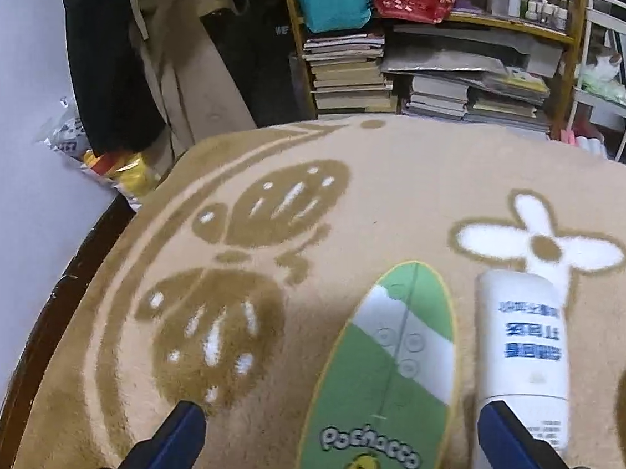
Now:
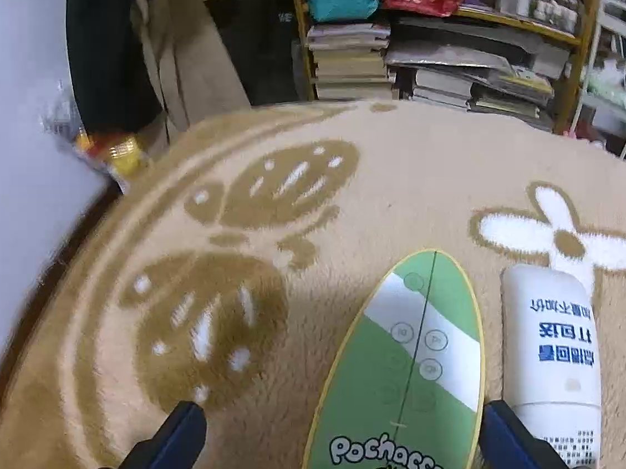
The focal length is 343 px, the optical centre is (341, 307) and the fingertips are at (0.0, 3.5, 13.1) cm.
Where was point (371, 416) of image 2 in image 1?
[356, 410]
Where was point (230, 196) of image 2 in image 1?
[233, 216]
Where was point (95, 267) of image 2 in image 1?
[112, 284]
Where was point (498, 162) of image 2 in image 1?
[480, 173]
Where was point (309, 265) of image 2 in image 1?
[303, 279]
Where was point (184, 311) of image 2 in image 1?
[195, 323]
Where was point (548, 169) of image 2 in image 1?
[529, 177]
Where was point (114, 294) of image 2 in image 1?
[131, 309]
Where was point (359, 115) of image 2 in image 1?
[350, 133]
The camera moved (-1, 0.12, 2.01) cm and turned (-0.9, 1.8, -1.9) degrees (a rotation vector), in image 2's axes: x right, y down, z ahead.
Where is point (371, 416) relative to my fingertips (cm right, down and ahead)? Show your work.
Match in image 1: (356, 410)
Lens distortion: small
Without the rotation = (356, 410) rotated by (0.9, -1.8, 1.9) degrees = (342, 404)
Disparity in x = 342 - 371 = -29 px
Pixels from centre = 342 - 341 = 1 px
Depth = (focal length * move right - pixels from centre * move ahead) / disparity = (343 * (-1) - 1 * 2.01) / (-29) = (-343 - 2.01) / (-29) = -345.01 / (-29) = 11.9 cm
Right of the camera = (x - centre x) * depth / focal length = (371 - 341) * 11.9 / 343 = 1.0 cm
Down from the camera = (y - centre y) * depth / focal length = (416 - 307) * 11.9 / 343 = 3.8 cm
From the fingertips = (right, down, depth) - fingertips = (1.0, 3.8, 11.9) - (0.0, 3.5, 13.1) = (1.0, 0.3, -1.2) cm
Would closing now pinch that exact spot? yes
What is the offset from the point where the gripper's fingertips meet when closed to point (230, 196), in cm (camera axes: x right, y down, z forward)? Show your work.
Match in image 1: (233, 216)
Lens distortion: small
Without the rotation = (233, 216) rotated by (0.9, -1.8, 1.9) degrees = (224, 205)
Disparity in y = 205 - 196 = 9 px, too small to triangulate
Estimated depth ~ 20.8 cm
Right of the camera ~ -7.3 cm
Down from the camera ~ -7.3 cm
From the fingertips = (right, down, depth) - fingertips = (-7.3, -7.3, 20.8) - (0.0, 3.5, 13.1) = (-7.3, -10.8, 7.7) cm
Would closing now pinch that exact spot? no
